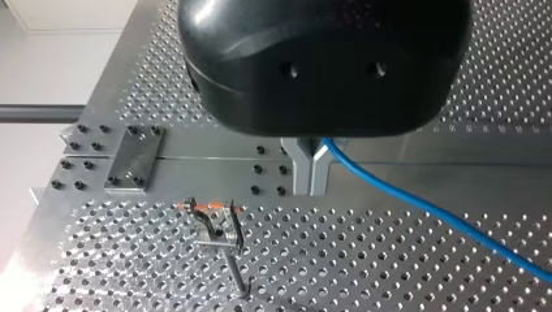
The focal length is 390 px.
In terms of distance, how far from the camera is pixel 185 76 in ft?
1.913

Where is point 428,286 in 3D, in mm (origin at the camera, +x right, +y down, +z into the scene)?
(142, 114, 381)

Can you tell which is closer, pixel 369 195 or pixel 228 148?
pixel 369 195

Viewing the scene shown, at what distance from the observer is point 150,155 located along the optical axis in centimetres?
49.3

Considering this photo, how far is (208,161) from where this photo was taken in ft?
1.596

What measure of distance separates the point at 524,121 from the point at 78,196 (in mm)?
549

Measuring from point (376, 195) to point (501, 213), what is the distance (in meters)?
0.130

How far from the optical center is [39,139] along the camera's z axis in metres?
1.470

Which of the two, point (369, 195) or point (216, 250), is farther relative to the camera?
point (369, 195)

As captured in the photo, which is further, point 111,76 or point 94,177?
point 111,76

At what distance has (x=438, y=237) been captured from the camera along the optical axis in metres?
0.410

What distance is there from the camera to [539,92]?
52.3cm

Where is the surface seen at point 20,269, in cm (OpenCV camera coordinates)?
(-27.4, 10.7, 41.7)

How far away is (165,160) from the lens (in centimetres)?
49.1

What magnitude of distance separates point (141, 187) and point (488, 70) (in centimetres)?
48.6

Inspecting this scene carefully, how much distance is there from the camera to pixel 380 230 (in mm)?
418

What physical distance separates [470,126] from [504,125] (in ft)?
0.134
